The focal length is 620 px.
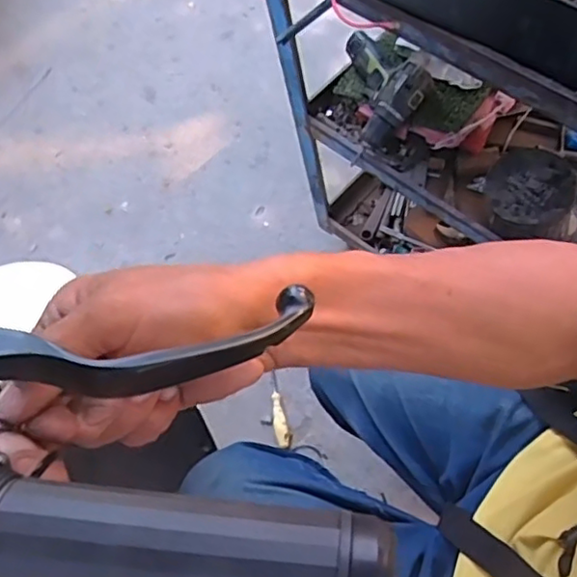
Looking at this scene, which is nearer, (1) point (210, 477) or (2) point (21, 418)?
(2) point (21, 418)

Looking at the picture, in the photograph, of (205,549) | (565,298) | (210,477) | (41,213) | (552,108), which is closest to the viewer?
(205,549)

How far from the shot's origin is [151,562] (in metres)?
0.189

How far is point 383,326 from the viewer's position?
336mm

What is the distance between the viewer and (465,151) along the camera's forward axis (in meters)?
0.916

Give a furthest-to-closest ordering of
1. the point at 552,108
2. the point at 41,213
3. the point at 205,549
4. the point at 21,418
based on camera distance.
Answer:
1. the point at 41,213
2. the point at 552,108
3. the point at 21,418
4. the point at 205,549

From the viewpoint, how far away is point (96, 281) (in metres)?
0.304

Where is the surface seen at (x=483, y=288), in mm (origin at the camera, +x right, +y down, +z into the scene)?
(114, -1, 345)

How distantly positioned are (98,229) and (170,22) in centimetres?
55.0

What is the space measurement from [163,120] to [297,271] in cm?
127.7

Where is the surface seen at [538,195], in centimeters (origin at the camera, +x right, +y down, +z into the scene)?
(34.4, -12.8, 80.2)

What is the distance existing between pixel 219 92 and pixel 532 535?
126.3cm

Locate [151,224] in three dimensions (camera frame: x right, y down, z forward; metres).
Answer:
(-0.278, -0.137, 1.384)

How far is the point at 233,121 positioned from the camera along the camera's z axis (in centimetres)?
147.4

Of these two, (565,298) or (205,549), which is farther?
(565,298)

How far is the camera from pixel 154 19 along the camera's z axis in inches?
61.95

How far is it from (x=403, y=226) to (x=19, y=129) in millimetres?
905

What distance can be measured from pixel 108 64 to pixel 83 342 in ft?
4.632

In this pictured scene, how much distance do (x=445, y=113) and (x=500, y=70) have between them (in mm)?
298

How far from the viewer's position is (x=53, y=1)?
5.416 ft

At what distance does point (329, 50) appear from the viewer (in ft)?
4.893

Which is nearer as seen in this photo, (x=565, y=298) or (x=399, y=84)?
(x=565, y=298)

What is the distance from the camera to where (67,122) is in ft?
4.977
